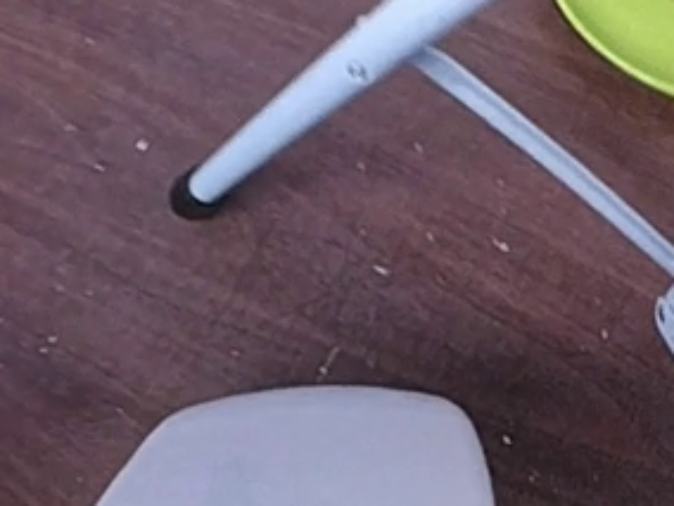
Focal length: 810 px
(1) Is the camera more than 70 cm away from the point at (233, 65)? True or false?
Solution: False
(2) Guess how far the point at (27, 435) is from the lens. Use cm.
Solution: 30.3 cm
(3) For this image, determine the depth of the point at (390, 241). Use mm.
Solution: 318 mm
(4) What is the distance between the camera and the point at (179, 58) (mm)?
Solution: 363 mm
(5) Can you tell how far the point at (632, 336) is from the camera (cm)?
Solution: 29.3 cm
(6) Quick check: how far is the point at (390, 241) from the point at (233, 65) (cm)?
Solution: 11.2 cm
